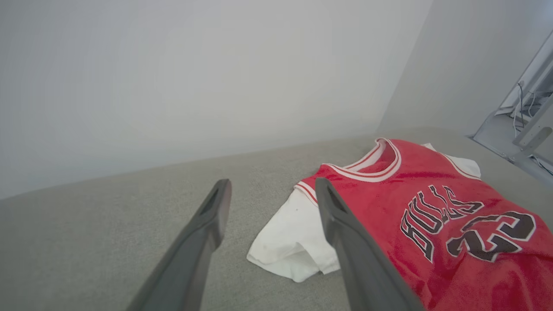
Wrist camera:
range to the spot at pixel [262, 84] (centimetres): 46.3
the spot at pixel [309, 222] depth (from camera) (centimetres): 26.8
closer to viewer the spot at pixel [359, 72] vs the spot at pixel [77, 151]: spot at pixel [77, 151]
